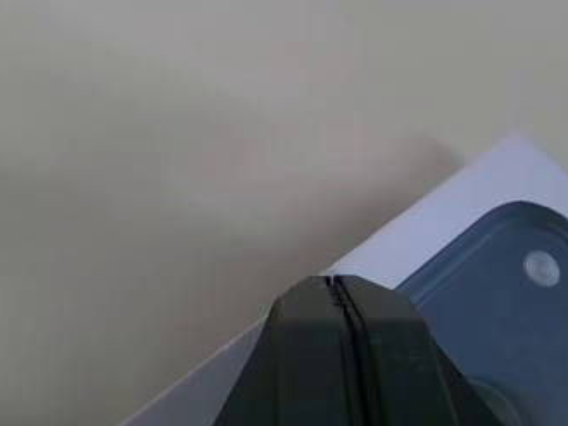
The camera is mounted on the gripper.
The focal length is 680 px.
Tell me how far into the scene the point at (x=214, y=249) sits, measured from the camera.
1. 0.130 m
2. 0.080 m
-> 1
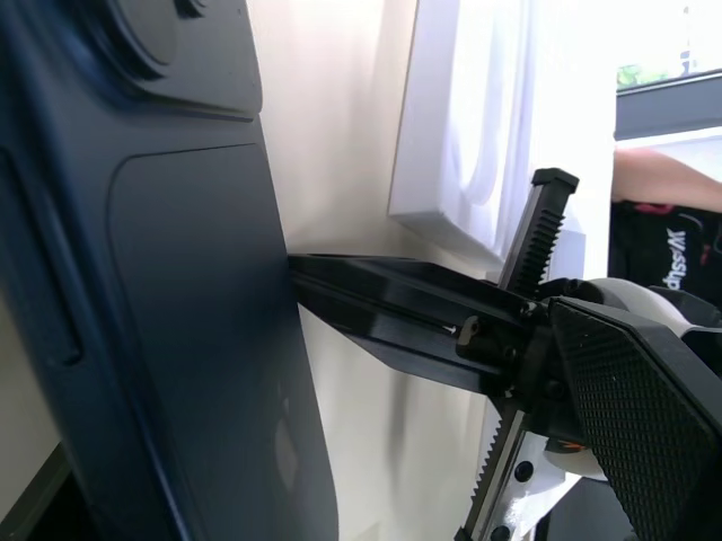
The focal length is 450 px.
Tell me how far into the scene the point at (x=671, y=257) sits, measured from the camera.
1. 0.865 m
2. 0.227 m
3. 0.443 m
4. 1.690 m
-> 1
